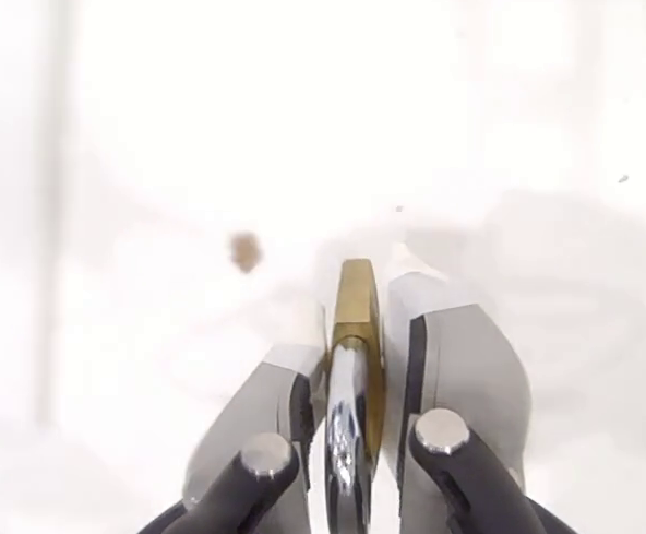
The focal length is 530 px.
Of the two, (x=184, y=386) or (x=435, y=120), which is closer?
(x=435, y=120)

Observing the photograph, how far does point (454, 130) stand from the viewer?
0.136 meters

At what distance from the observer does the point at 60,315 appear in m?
0.212

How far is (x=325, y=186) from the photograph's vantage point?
0.154 meters

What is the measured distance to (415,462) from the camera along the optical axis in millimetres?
81

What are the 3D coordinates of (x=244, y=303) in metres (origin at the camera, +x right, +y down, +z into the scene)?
(-0.027, 0.012, 0.180)

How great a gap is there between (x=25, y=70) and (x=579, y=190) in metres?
0.169

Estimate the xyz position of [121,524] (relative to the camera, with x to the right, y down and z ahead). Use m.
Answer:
(-0.102, 0.129, 0.259)

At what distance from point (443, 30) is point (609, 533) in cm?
16.6

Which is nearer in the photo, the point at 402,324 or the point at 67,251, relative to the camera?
the point at 402,324

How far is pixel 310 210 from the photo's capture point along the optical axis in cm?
15.9

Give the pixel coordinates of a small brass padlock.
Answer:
(357, 297)

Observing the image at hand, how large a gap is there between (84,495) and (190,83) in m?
0.210

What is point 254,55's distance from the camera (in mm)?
148

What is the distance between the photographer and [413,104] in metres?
0.137

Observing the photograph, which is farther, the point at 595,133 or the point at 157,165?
the point at 157,165

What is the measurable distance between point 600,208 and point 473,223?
3.3 cm

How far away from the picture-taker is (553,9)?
4.66 inches
